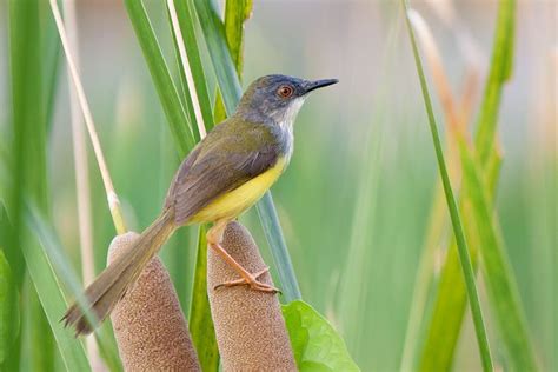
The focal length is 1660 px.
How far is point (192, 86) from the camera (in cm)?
54.0
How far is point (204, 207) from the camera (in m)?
0.54
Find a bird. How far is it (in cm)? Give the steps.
Pixel: (212, 190)
Endpoints: (80, 333), (323, 79)
Span in the image = sqrt((323 - 80)**2 + (333 - 79)**2) = 352 px
True span ~ 11.6 cm
Distance = focal length * true span / span in the image = 1660 * 11.6 / 352 = 54.7 cm
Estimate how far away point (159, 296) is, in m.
0.51
